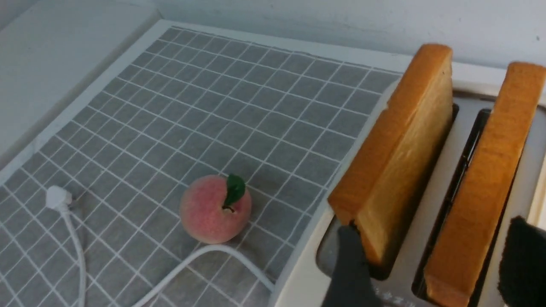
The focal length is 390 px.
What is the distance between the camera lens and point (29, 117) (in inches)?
30.61

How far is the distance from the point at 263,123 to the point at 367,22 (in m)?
0.208

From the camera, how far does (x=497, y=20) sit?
435mm

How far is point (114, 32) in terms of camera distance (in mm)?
897

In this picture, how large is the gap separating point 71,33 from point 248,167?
2.154 ft

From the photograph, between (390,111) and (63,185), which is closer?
(390,111)

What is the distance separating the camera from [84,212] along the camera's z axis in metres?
0.581

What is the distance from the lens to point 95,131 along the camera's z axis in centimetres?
71.1

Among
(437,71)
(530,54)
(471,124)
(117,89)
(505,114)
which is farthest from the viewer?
(117,89)

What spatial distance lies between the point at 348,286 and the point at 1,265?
66.3 centimetres

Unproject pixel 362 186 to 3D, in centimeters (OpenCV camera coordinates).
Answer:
(3.6, 1.2, 17.1)

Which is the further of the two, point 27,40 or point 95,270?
point 27,40

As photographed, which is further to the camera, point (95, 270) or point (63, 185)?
point (63, 185)

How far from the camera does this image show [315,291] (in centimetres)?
20.9

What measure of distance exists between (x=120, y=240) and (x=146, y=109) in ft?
0.877

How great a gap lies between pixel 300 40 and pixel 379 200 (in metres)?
0.553

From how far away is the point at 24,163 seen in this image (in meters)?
0.727

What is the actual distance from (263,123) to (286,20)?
21.7 centimetres

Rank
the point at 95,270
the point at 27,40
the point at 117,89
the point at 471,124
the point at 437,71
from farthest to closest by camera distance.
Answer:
the point at 27,40 → the point at 117,89 → the point at 95,270 → the point at 471,124 → the point at 437,71

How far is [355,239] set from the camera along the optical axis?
101 mm

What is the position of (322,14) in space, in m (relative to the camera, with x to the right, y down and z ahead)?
(0.065, -0.227, 0.603)

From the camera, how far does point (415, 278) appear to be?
0.201 metres

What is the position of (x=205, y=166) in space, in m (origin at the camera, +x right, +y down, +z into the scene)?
(-0.107, 0.008, 0.551)
